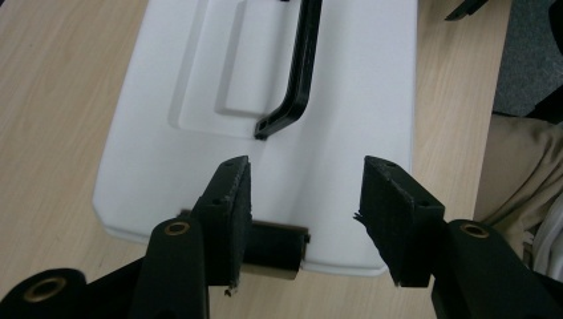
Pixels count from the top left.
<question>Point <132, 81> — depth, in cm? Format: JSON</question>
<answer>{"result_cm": 17.5}</answer>
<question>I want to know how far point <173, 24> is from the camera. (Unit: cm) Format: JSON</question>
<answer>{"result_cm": 18.6}</answer>
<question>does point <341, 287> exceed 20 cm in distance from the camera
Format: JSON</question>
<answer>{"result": true}</answer>
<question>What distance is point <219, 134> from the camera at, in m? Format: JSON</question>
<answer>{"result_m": 0.166}</answer>
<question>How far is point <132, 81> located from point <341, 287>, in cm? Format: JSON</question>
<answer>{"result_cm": 25.2}</answer>
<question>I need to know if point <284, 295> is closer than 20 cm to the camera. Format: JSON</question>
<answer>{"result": false}</answer>
